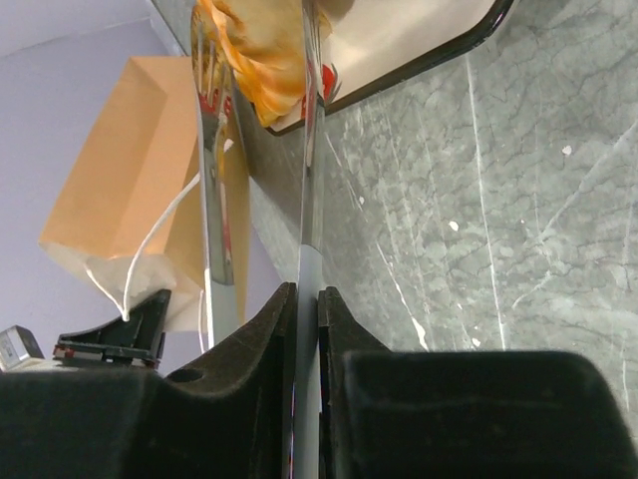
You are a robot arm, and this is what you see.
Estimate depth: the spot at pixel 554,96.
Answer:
Around 6 inches
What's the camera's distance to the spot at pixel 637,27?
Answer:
Around 5 inches
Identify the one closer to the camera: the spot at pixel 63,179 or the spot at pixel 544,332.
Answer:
The spot at pixel 544,332
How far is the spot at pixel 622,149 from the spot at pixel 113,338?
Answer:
Around 19 inches
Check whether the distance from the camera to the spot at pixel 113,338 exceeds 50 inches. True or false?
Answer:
False
